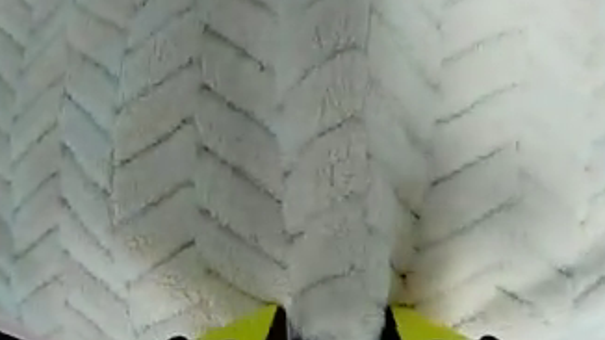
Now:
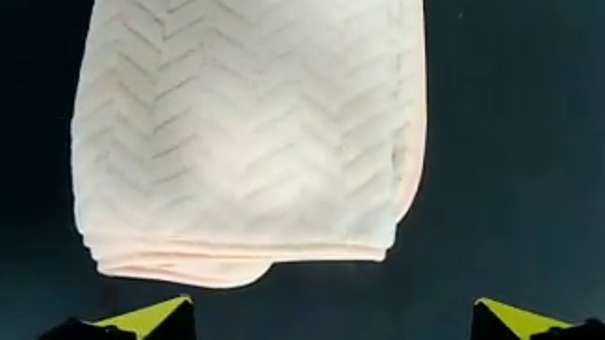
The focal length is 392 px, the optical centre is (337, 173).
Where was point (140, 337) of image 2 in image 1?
on the gripper
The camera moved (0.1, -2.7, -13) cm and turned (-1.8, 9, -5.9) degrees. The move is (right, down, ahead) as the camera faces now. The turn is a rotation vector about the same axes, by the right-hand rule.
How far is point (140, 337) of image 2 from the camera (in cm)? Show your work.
Same point in image 1: it moves with the camera, so can't triangulate
Depth: about 7.4 cm
